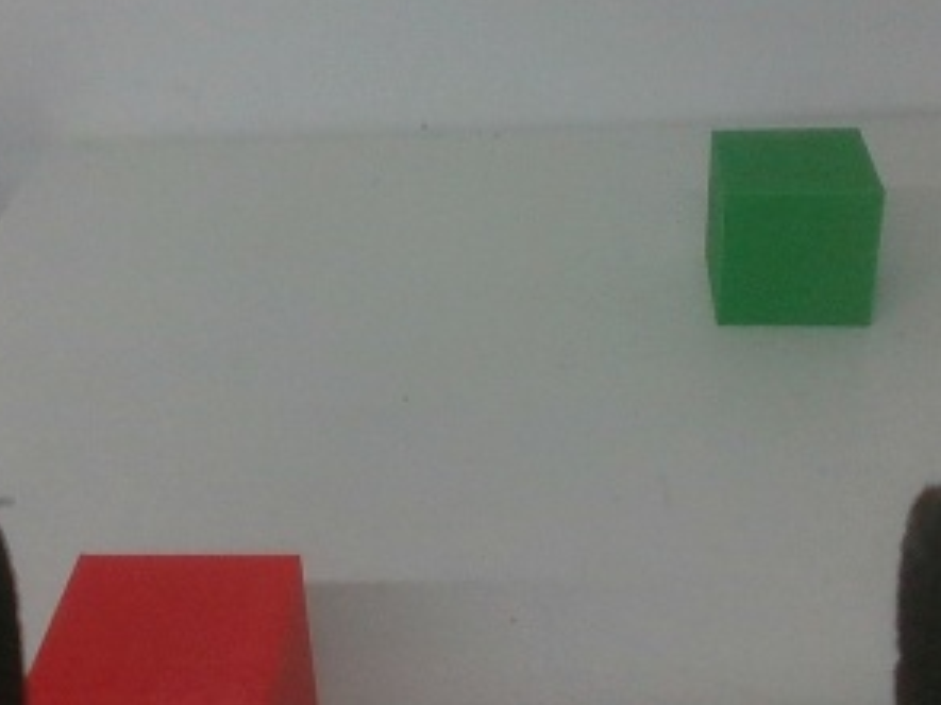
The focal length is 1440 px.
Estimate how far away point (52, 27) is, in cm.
62.9
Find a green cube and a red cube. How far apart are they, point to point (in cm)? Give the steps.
Green cube: pixel (799, 192), depth ≈ 46.3 cm
Red cube: pixel (173, 703), depth ≈ 28.1 cm
Gap in the image plane ≈ 19.9 cm
Depth gap = 46.3 − 28.1 = 18.2 cm
Straight-line distance = √(gap in the image plane² + depth gap²) = √(19.9² + 18.2²) = 27.0 cm
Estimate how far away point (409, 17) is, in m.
0.62
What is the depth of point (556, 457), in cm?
42.9
